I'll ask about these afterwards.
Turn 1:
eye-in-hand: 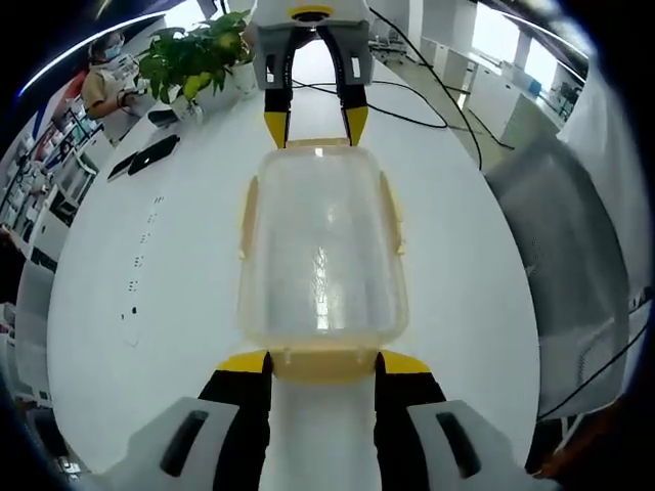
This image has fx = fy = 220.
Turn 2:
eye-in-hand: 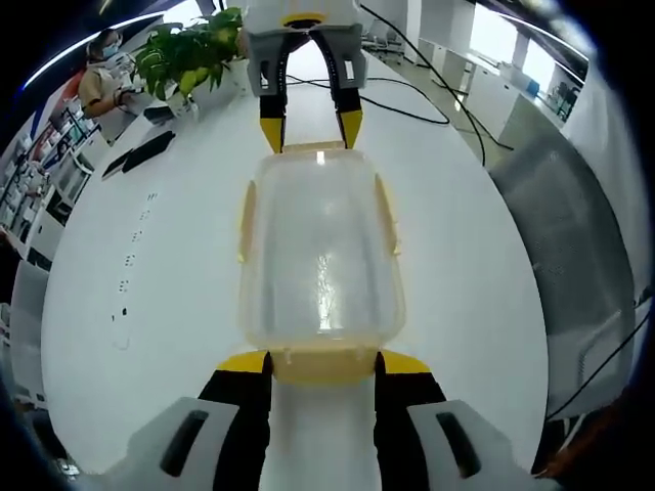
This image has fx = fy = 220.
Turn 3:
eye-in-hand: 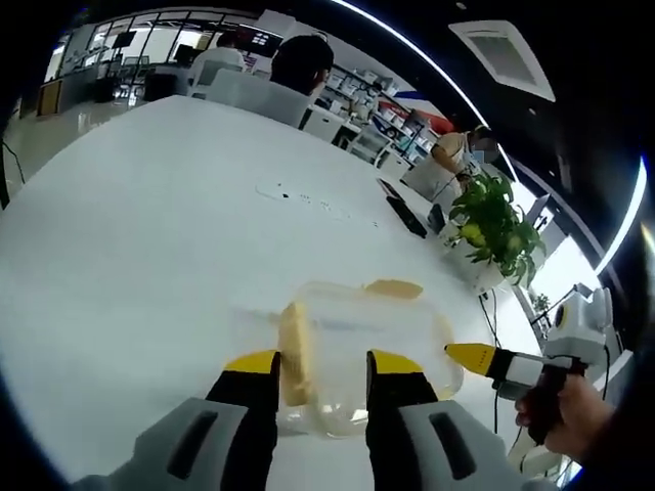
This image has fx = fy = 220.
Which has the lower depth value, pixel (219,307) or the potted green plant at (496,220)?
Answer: pixel (219,307)
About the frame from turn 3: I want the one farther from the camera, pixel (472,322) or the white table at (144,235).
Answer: pixel (472,322)
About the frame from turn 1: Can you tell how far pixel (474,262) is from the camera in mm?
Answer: 231
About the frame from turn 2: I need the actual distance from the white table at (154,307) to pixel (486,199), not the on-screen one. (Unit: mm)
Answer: 488
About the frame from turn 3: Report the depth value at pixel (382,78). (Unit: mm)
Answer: 3902
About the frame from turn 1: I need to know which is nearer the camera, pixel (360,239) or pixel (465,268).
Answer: pixel (360,239)
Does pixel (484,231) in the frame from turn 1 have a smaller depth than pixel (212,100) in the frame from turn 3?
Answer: Yep
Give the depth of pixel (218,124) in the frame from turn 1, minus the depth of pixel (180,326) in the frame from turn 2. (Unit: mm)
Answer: 221
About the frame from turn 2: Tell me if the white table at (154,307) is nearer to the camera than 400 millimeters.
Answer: Yep
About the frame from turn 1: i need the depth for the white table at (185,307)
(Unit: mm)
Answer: 225
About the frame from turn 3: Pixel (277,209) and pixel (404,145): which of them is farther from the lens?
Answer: pixel (404,145)
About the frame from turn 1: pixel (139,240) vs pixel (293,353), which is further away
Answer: pixel (139,240)
